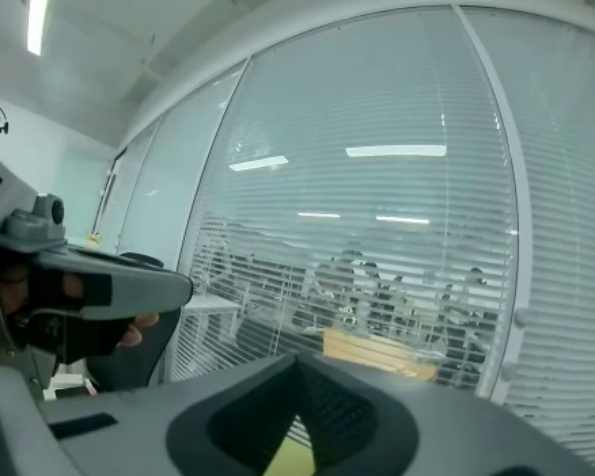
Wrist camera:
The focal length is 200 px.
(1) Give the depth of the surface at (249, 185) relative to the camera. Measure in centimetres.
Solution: The camera is 69.7 cm from the surface at (249, 185).
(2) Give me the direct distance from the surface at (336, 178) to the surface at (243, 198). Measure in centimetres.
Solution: Straight line: 33.0 cm.
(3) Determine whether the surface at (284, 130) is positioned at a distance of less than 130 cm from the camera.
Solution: yep
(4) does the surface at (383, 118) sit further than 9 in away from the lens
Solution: yep
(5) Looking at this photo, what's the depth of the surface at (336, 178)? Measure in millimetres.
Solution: I'd say 534 mm.
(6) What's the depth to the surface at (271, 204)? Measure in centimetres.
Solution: I'd say 62.6 cm.
